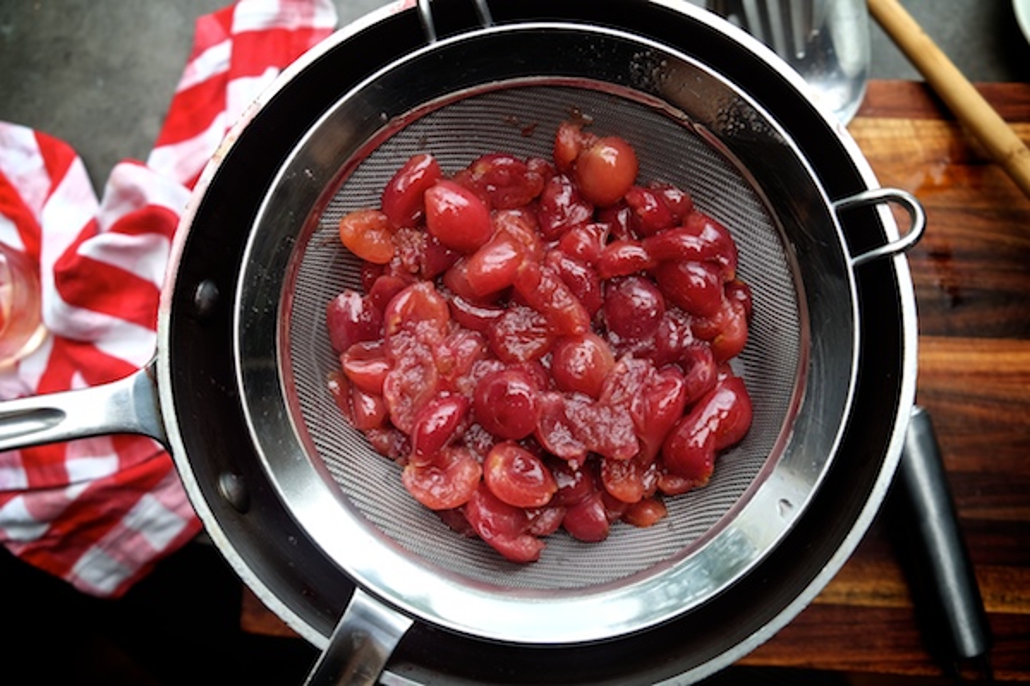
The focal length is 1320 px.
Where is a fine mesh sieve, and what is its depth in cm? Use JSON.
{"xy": [524, 127], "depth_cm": 45.5}
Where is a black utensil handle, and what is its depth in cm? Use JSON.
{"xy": [938, 547], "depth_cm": 47.1}
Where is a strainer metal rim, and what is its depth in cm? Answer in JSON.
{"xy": [435, 585], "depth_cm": 43.4}
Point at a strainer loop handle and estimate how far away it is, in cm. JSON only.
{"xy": [888, 198], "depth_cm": 40.0}
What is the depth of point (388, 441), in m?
0.454
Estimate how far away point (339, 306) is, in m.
0.447
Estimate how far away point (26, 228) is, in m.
0.550
